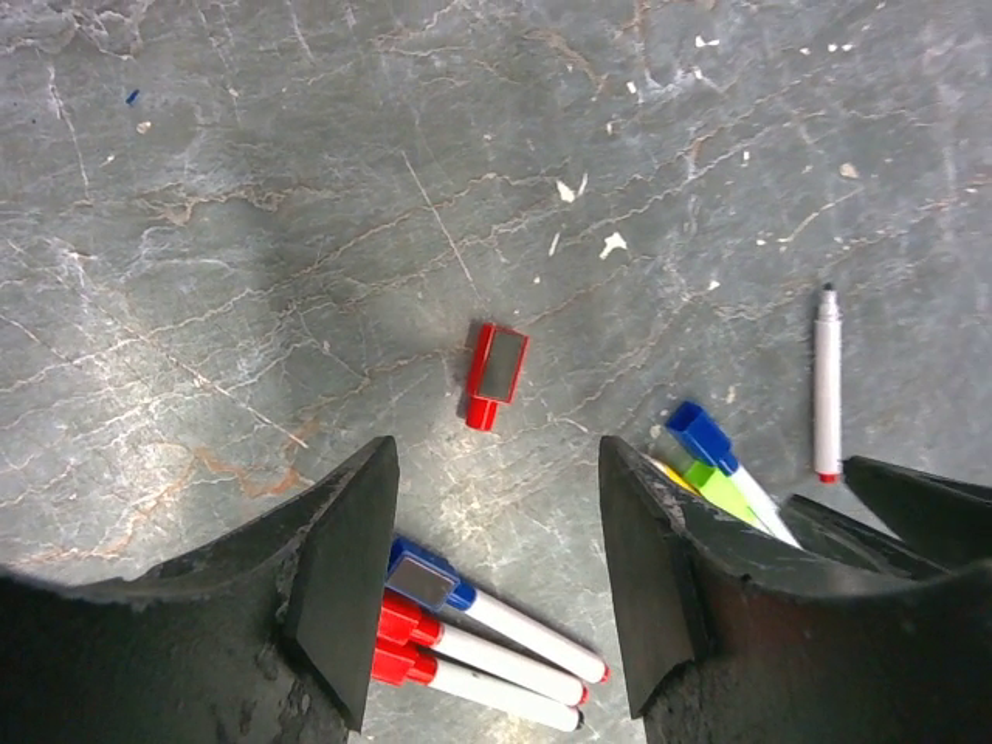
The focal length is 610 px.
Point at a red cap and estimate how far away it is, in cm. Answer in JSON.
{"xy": [405, 623], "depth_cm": 19.4}
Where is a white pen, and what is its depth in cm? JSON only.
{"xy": [828, 316], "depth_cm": 24.3}
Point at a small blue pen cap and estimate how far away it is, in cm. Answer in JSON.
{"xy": [690, 425], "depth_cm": 22.1}
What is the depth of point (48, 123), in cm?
14.9
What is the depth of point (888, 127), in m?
0.244
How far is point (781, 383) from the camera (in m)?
0.248
